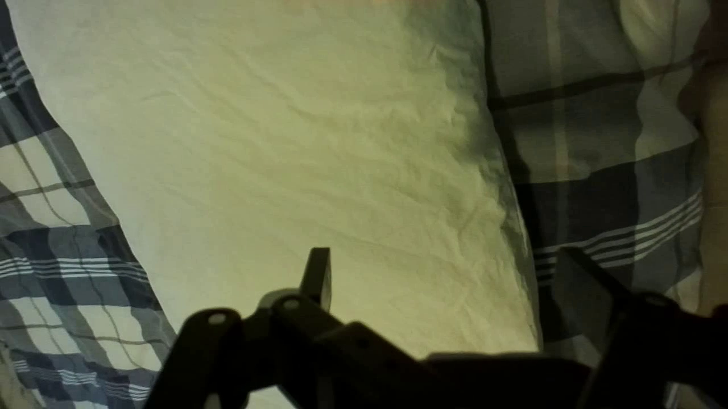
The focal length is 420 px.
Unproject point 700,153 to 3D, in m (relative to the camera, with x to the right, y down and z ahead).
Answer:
(0.282, -0.046, 0.353)

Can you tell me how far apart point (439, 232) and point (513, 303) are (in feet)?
0.231

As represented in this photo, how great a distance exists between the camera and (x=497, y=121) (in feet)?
1.011

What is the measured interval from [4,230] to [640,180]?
94.5 cm

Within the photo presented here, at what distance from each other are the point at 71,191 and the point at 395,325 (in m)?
0.506

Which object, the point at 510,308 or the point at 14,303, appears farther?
the point at 14,303

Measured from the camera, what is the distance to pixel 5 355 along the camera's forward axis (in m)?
1.063

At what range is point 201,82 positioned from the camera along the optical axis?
1.072ft

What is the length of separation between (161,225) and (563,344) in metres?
0.383

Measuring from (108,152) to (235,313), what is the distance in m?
0.353

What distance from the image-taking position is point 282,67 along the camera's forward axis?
0.300m

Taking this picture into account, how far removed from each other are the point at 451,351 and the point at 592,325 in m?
0.190

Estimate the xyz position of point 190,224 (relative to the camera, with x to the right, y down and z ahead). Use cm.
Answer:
(-16.0, 1.6, 37.8)

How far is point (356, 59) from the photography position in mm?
284

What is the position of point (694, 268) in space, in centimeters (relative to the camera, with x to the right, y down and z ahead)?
(30.6, 5.7, 39.0)

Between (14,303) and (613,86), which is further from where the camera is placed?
(14,303)

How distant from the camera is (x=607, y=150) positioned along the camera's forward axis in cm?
32.2

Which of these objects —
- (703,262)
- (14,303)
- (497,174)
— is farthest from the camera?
(14,303)

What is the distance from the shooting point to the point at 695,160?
0.351 meters

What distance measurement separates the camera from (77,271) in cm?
67.8

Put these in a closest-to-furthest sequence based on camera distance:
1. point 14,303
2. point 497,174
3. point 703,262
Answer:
point 497,174 → point 703,262 → point 14,303

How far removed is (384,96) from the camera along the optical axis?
286 mm
